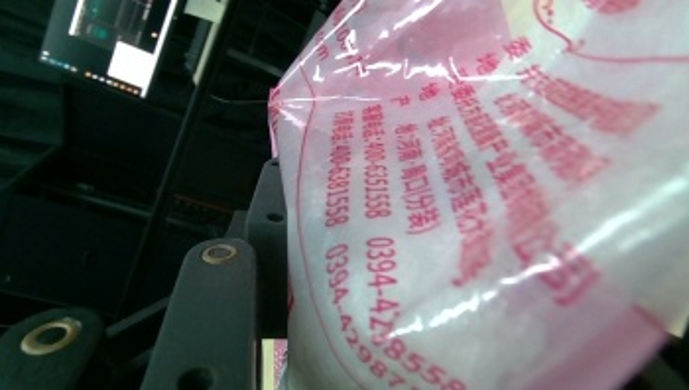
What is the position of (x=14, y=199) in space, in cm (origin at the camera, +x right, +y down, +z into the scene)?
(-115.2, 1.7, 143.4)

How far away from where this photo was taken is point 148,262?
1228mm

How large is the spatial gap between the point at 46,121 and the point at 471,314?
243.5 cm

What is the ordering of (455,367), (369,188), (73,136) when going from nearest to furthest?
(455,367) < (369,188) < (73,136)

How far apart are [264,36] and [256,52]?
2.61 inches

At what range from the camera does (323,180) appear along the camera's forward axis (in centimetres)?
9.1

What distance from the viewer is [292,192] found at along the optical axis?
0.093m

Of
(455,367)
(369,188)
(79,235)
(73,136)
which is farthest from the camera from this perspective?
(73,136)

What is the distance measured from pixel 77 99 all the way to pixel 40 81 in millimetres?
308

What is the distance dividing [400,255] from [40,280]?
1892mm

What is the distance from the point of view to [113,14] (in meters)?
1.557

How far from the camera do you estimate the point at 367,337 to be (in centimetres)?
6.8

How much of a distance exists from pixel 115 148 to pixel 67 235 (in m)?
0.531

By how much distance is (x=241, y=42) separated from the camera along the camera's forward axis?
5.228 ft

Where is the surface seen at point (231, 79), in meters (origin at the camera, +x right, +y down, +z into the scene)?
(-0.444, -0.451, 1.649)

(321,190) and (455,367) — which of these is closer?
(455,367)

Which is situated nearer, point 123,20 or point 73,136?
point 123,20

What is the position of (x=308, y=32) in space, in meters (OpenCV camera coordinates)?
(-0.144, -0.638, 1.663)

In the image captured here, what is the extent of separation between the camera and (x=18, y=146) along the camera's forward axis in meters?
1.978

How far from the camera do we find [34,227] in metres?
1.483

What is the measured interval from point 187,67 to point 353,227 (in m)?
1.737

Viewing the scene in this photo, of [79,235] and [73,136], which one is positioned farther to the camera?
[73,136]

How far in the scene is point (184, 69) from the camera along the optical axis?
1695mm
